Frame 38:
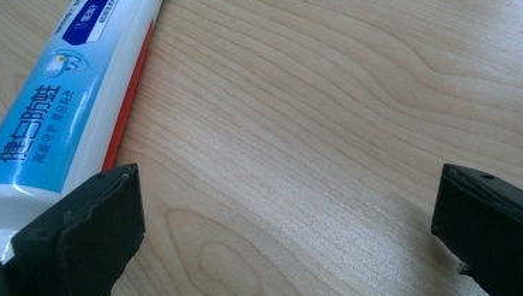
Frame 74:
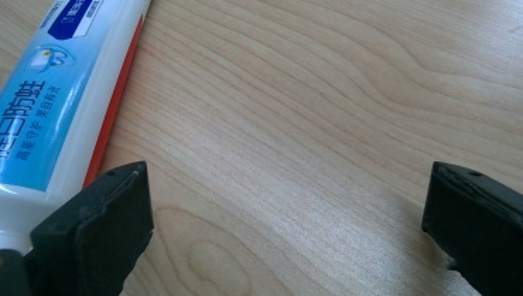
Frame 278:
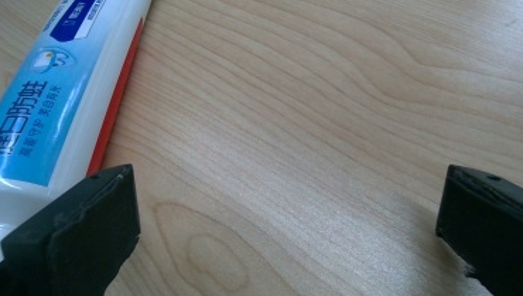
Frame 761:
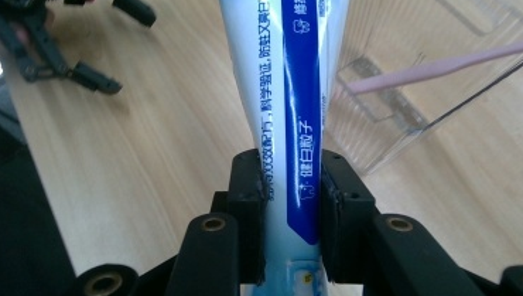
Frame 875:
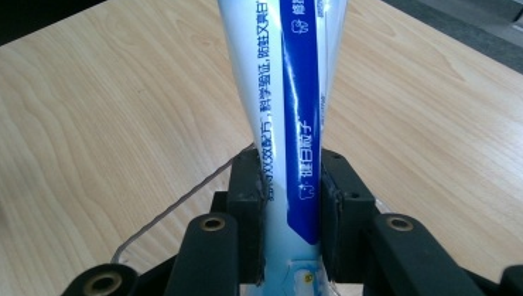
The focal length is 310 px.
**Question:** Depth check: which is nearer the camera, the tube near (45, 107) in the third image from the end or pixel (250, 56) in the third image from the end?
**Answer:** the tube near (45, 107) in the third image from the end

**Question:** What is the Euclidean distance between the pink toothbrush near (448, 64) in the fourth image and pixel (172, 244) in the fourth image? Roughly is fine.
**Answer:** 24 centimetres

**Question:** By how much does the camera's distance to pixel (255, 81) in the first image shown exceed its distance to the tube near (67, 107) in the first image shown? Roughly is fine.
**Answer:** 4 centimetres

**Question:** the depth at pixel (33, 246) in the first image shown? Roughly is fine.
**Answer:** 5 centimetres

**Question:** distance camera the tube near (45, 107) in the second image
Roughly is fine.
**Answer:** 10 centimetres

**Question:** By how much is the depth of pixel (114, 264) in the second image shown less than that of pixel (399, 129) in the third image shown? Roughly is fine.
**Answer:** 5 centimetres

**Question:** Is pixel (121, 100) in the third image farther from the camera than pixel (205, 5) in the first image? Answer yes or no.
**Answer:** no

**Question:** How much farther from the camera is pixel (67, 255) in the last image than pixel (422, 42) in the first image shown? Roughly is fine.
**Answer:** 7 centimetres

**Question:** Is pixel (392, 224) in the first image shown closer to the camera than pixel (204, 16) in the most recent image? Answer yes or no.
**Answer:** yes

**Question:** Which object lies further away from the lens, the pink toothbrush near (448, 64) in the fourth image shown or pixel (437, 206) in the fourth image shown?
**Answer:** pixel (437, 206) in the fourth image shown

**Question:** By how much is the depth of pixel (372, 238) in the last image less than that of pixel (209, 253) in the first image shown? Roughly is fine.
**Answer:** 4 centimetres

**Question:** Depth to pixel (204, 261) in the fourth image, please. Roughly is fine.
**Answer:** 6 centimetres

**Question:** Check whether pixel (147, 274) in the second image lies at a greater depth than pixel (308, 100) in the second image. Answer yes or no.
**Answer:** no

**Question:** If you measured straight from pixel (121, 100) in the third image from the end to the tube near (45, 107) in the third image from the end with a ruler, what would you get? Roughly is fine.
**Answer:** 5 centimetres

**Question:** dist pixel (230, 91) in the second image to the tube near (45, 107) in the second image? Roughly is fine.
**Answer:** 7 centimetres

